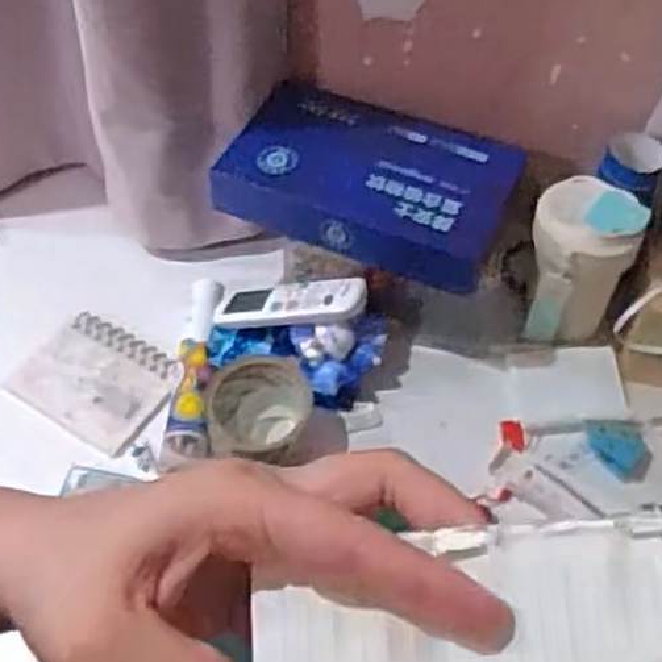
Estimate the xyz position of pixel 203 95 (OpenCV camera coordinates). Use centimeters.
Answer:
(-10.8, -20.0, 77.2)

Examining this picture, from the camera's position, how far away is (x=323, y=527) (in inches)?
11.31

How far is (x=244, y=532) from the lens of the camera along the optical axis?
289 millimetres

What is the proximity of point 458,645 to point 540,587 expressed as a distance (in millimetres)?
30

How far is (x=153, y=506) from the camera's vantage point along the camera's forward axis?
0.299m

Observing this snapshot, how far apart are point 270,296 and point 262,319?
0.022 meters

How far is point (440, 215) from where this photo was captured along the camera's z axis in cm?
74.6

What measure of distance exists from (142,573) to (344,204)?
494 millimetres

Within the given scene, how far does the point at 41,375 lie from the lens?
838mm

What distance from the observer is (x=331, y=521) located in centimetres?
28.9

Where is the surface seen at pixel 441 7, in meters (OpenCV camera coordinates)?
(0.095, -0.278, 0.764)

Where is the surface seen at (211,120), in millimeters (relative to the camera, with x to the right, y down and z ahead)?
(-103, -182, 786)

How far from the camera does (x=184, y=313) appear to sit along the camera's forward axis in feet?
2.793

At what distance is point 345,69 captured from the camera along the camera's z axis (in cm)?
83.0

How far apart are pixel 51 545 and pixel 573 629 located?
0.533ft

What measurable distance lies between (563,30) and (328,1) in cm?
20.4

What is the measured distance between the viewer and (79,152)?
3.200 ft

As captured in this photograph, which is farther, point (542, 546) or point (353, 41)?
point (353, 41)

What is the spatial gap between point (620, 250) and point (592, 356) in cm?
12.2
